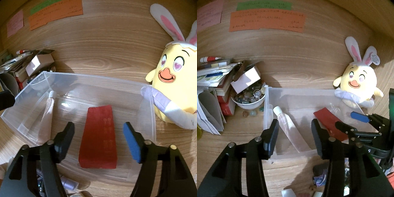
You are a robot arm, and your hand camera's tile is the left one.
What distance is point [110, 58] from the camera at? 0.243m.
What is the distance between the camera and the red pouch at [99, 136]? 0.145m.
how far away is the white cap at [52, 94] from the camera in this shot 0.224m.
